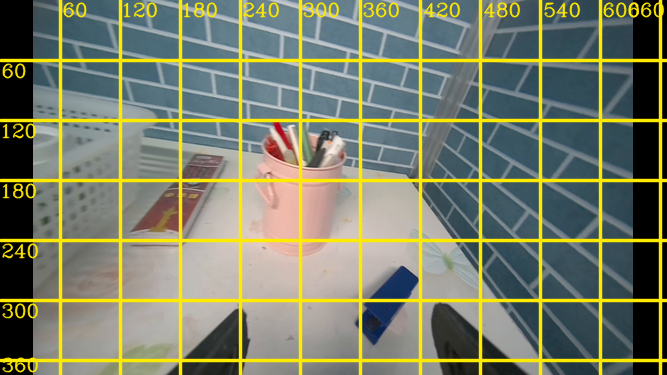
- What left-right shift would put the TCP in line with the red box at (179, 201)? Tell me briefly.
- Best guess: 8.2 inches left.
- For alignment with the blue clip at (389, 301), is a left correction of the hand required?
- nope
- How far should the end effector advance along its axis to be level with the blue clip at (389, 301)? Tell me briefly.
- 3.2 inches or so.
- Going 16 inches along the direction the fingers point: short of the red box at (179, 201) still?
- nope
